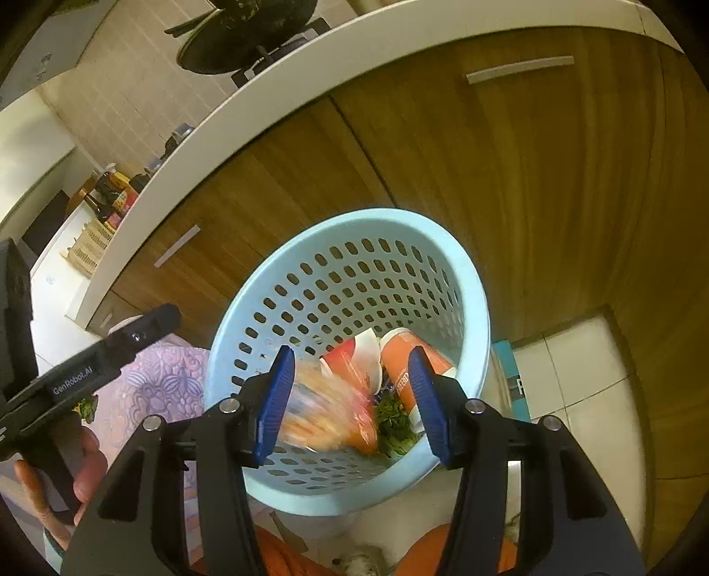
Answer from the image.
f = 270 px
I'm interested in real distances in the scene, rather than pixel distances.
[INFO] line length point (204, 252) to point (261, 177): 164 mm
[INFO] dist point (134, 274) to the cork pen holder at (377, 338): can't see any cork pen holder
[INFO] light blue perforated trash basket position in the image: (470, 275)
